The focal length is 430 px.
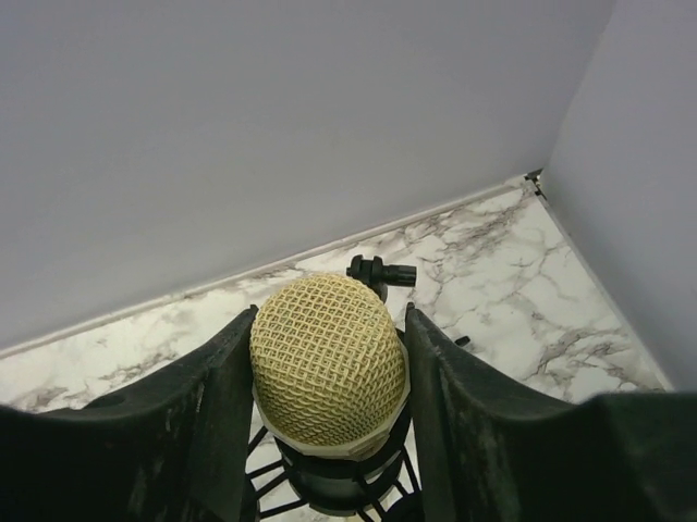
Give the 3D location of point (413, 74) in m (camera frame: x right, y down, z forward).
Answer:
(0.059, -0.180, 0.406)

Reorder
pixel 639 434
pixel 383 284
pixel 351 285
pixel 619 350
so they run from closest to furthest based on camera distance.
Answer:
pixel 639 434 → pixel 351 285 → pixel 383 284 → pixel 619 350

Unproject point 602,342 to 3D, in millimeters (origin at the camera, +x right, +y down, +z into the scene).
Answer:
(292, 92, 492)

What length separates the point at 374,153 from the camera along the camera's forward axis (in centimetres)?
48.3

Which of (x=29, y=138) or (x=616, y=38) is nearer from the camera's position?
(x=29, y=138)

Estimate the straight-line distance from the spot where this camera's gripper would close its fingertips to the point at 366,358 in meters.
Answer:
0.040

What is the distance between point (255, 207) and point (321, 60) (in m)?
0.192

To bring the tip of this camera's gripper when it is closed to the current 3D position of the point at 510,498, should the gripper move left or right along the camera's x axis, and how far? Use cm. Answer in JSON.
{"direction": "right", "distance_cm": 2.1}

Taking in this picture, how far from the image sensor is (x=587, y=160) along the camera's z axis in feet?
1.711

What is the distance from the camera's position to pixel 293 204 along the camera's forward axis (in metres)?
0.516

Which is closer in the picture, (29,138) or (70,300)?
(29,138)

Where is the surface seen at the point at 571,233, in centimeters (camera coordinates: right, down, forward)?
(29.3, -4.0, 56.8)

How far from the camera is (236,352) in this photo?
10.6 centimetres

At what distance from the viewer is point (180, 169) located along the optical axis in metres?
0.415

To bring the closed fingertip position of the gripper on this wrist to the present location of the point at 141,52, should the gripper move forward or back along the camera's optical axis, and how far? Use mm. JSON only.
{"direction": "forward", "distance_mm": 162}

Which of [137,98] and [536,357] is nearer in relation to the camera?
[137,98]

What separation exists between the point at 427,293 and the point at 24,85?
0.441m

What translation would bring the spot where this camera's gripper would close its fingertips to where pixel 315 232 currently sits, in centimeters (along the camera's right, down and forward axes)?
(-4.2, -6.1, 42.5)

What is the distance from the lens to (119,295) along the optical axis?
0.557 m

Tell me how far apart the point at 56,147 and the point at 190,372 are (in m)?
0.359

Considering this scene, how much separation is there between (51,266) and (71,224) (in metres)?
0.078

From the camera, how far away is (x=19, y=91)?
0.308m

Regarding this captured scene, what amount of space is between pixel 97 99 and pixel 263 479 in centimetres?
34.0

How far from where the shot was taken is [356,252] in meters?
0.581

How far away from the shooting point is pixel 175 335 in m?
0.551

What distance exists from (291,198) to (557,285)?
0.344m

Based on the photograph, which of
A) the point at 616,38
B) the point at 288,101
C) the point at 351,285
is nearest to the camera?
the point at 351,285
